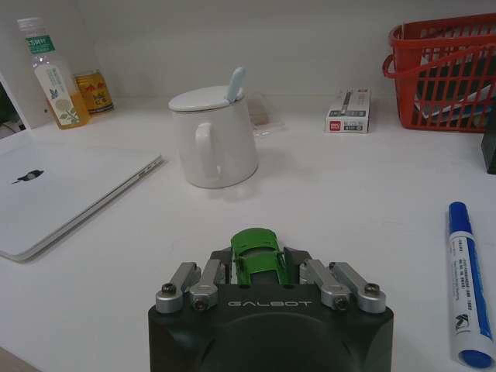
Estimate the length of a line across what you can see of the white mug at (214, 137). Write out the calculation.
True size ≈ 8.5 cm
Endpoints: (177, 145), (252, 129)
Size in pixels = √((252 - 177)² + (145 - 129)²) = 77 px
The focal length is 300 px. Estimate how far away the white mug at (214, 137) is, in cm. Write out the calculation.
Distance = focal length · true size / size in pixels = 300 · 8.5 / 77 = 33.1 cm
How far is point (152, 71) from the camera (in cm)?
74.5
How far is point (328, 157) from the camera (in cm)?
37.9
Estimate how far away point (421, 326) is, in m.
0.183
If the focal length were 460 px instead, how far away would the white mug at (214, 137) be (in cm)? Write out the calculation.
Distance = focal length · true size / size in pixels = 460 · 8.5 / 77 = 50.8 cm
